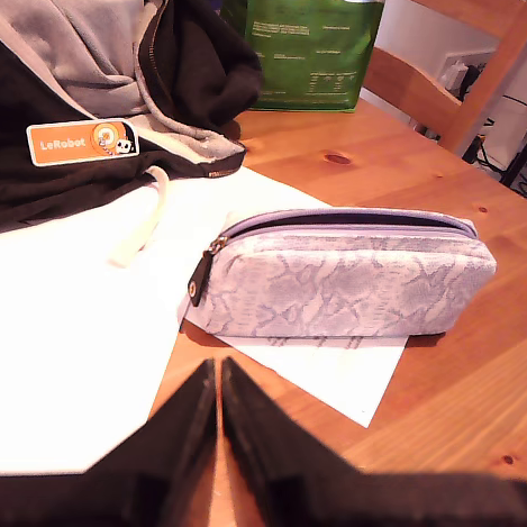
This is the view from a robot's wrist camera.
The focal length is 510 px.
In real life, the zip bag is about 188 mm long.
